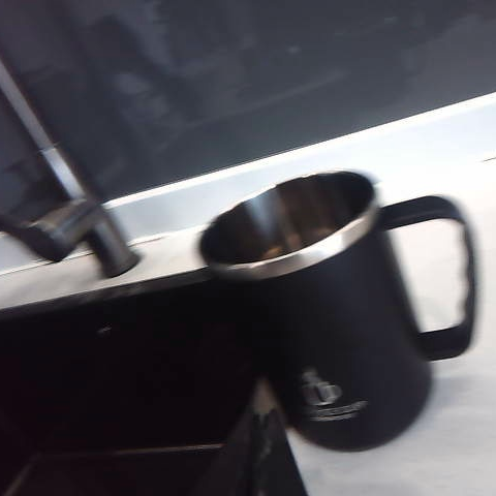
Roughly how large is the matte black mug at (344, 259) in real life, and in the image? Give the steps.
True size ≈ 12.0 cm
Opposite edges: (302, 178), (422, 407)
Size in pixels = √((422 − 302)² + (407 − 178)²) = 259 px
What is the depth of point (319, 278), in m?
0.171
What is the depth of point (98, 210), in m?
0.483
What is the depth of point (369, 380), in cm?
19.5
